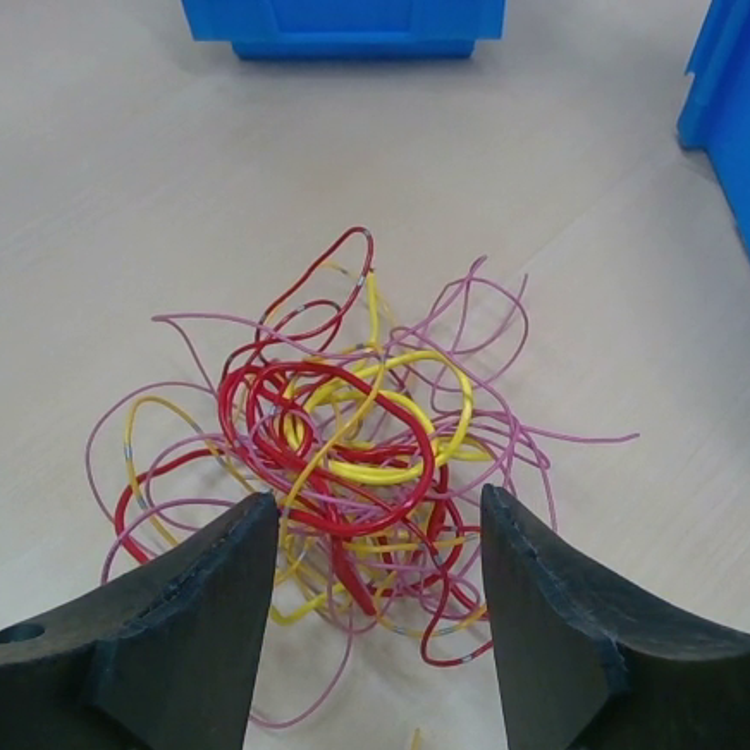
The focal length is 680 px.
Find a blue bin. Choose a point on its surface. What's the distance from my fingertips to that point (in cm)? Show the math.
Where the fingertips would meet: at (376, 506), depth ≈ 14.9 cm
Blue bin: at (265, 30), depth ≈ 32.9 cm
Forward = object depth - fingertip depth = 32.9 - 14.9 = 18.0 cm
Right of the fingertips ≈ -6.1 cm
Down from the fingertips ≈ -20.8 cm
Total distance = sqrt(forward^2 + right^2 + down^2) = sqrt(18.0^2 + (-6.1)^2 + (-20.8)^2) = 28.2 cm
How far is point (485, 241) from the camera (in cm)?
30.0
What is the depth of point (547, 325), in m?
0.279
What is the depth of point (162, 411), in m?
0.266
